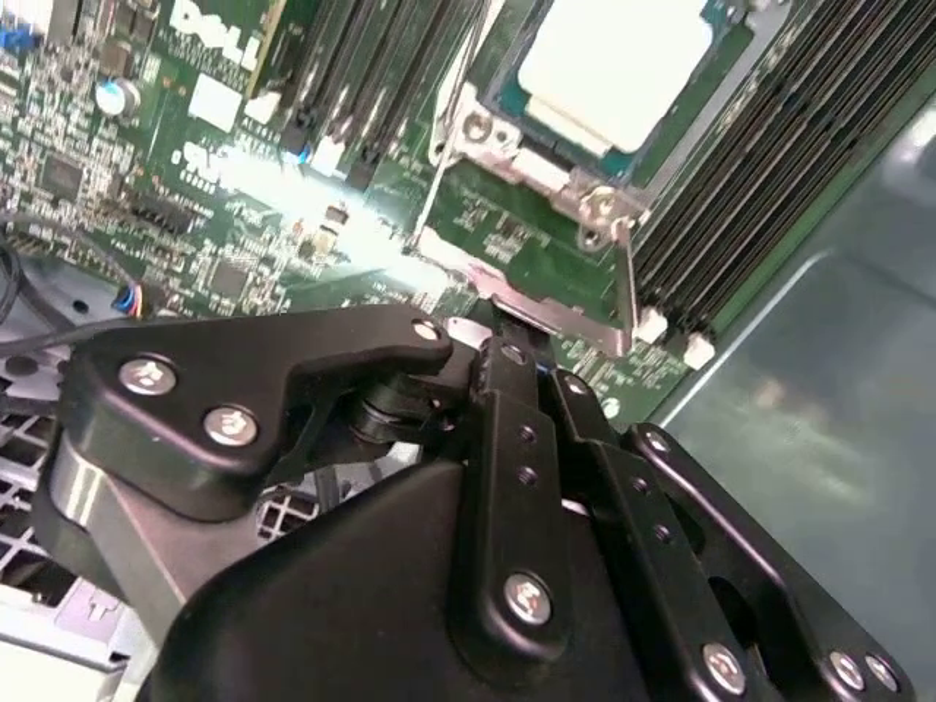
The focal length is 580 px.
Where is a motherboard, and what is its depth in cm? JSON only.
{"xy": [603, 168], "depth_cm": 17.8}
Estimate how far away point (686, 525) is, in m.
0.109
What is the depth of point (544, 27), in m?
0.158
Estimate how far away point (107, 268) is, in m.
0.199
